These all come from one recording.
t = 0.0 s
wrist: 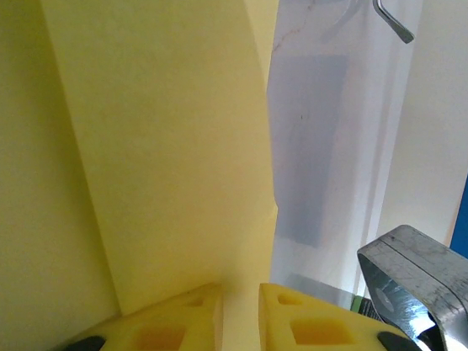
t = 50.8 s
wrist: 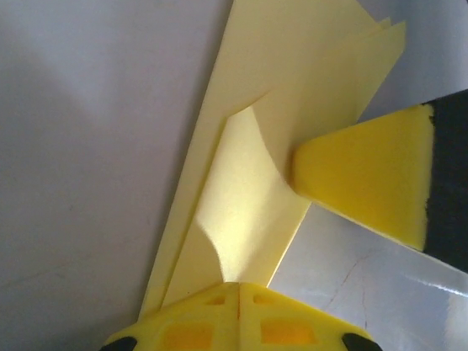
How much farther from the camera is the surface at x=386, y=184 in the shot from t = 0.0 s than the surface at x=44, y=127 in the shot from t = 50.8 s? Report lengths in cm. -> 58.4
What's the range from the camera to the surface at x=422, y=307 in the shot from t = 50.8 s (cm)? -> 19.5
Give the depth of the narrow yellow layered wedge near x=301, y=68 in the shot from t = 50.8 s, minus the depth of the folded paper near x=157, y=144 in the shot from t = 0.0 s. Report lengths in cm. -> 3.5
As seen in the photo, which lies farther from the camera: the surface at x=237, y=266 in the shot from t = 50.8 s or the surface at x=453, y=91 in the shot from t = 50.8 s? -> surface at x=453, y=91 in the shot from t = 50.8 s
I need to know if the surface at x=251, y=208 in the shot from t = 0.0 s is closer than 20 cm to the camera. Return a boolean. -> true
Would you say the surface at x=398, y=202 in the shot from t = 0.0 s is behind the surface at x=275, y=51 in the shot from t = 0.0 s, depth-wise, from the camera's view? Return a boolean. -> true
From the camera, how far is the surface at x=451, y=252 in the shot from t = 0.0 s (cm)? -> 11.0
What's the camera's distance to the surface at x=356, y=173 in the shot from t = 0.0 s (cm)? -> 30.2
